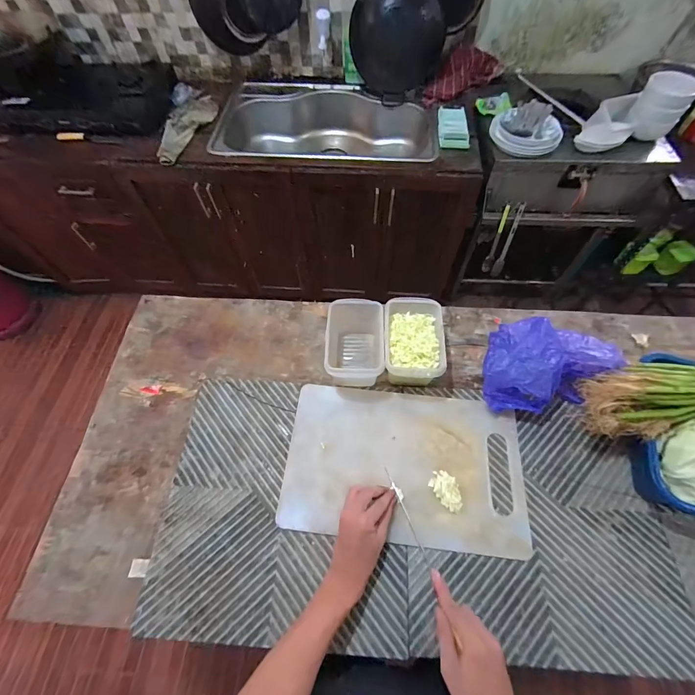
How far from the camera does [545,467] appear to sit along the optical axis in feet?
1.898

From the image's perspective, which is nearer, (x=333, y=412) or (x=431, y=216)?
(x=333, y=412)

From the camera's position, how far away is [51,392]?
1723mm

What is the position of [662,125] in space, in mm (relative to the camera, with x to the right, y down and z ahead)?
(994, -701, 1068)

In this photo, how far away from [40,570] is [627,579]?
34.90 inches

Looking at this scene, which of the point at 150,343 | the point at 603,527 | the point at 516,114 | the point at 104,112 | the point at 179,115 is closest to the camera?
the point at 603,527

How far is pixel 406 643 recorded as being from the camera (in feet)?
1.542

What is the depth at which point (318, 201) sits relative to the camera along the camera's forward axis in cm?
145.5

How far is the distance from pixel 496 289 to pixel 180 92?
5.650ft

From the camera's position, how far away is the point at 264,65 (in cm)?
143.4

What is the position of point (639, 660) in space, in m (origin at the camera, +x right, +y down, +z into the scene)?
(0.393, 0.422, 0.457)

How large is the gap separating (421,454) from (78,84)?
6.753 ft

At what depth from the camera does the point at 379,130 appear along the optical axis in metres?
1.497

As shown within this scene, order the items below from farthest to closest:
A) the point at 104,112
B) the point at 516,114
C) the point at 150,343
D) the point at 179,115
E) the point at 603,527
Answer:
the point at 104,112 > the point at 179,115 > the point at 516,114 > the point at 150,343 > the point at 603,527

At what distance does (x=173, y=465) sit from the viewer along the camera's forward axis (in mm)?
602

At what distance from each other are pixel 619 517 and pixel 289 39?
71.58 inches

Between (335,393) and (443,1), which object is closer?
(335,393)

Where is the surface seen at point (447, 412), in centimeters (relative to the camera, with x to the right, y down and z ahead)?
(18.4, 12.1, 62.6)

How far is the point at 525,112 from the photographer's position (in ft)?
3.693

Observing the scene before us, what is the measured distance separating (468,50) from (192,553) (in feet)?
5.703

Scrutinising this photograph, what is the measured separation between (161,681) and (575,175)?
2136mm

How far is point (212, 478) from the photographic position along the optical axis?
58.4 centimetres
